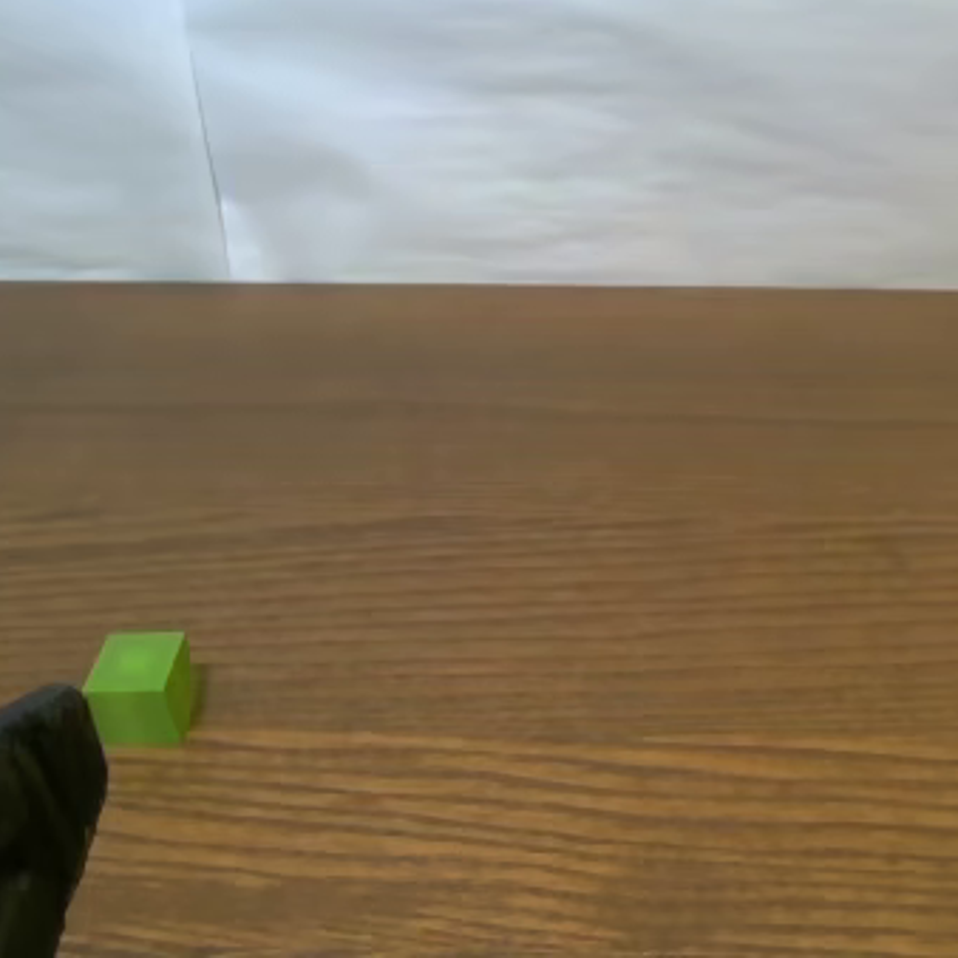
Question: right of the claw: the green cube at <145, 690>? Return JSON.
Answer: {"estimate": false}

Question: What's the approach distance from the fingertips to the green cube at <145, 690>, in m? Return JSON.
Answer: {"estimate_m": 0.13}

